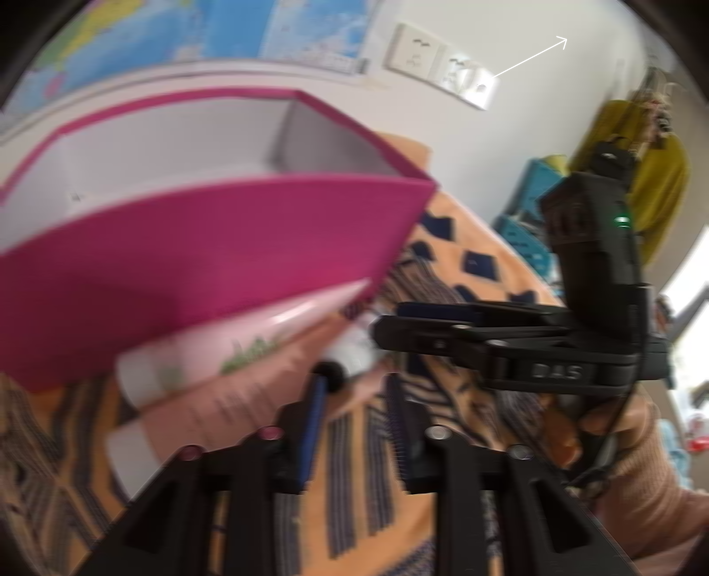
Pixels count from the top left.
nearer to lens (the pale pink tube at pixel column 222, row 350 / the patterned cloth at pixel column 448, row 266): the pale pink tube
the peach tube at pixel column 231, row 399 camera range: 11.2 centimetres
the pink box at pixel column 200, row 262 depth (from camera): 10.0 centimetres
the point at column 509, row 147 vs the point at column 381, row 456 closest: the point at column 381, row 456
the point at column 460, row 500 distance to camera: 5.0 centimetres
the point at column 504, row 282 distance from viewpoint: 29.8 centimetres
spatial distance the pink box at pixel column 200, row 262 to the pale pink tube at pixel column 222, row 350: 4.4 centimetres
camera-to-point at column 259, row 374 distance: 12.8 centimetres
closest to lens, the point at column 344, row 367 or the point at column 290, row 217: the point at column 290, row 217
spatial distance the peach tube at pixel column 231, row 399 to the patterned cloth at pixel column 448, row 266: 24.5 centimetres
